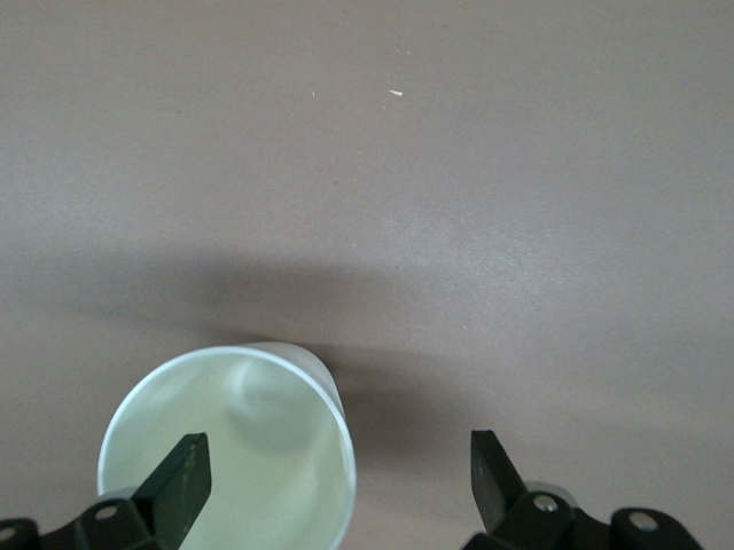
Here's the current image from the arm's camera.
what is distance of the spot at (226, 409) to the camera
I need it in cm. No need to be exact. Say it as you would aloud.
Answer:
Twenty centimetres
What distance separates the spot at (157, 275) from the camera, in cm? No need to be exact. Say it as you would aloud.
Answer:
Twenty-one centimetres
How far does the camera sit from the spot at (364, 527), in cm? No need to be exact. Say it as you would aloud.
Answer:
Twenty-one centimetres
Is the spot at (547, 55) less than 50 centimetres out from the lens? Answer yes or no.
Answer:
Yes
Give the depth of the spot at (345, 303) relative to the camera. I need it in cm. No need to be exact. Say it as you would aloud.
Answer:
Twenty-one centimetres
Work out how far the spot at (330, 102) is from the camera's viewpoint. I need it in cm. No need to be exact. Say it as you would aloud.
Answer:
Twenty-one centimetres
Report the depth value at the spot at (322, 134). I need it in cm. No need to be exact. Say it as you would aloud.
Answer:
Twenty-one centimetres
